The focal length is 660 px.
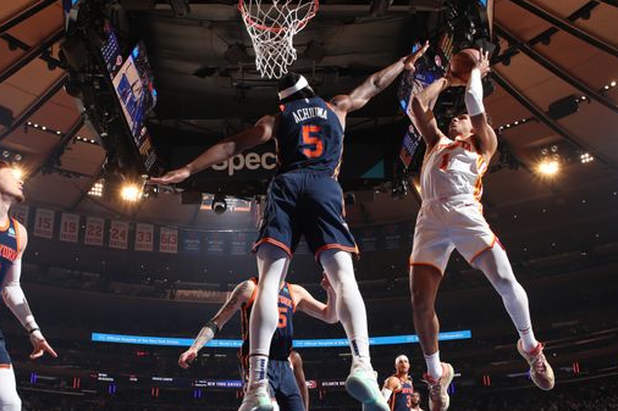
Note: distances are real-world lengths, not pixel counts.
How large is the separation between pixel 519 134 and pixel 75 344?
1090 inches

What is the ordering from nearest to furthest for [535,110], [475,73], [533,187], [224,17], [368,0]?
[475,73] → [368,0] → [224,17] → [535,110] → [533,187]

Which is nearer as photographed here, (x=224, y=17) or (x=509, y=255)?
(x=224, y=17)

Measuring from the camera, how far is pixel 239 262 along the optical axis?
3944 cm

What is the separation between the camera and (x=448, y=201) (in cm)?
583

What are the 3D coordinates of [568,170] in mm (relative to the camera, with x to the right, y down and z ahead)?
(11116, -1503, 29167)

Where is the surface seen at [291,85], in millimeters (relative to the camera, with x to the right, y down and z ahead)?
(-144, -952, 5319)

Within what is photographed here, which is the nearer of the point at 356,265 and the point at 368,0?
the point at 368,0

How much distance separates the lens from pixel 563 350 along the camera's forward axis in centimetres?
3477

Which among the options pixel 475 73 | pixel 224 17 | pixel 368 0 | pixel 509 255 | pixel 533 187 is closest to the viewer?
pixel 475 73

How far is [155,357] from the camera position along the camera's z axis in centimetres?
3908

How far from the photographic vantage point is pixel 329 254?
182 inches

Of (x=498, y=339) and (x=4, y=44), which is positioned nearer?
(x=4, y=44)

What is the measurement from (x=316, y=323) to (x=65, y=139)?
80.7ft

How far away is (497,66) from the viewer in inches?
673

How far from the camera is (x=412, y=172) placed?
12.3 metres

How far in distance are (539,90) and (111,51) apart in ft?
40.7

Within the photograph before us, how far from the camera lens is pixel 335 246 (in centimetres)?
460

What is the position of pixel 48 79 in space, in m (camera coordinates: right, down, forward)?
(-6.75, -3.25, 16.97)

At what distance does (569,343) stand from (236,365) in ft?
62.1

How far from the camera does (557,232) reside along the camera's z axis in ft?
118

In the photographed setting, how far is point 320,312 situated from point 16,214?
28.9 m

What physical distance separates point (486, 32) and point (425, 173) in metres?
4.53
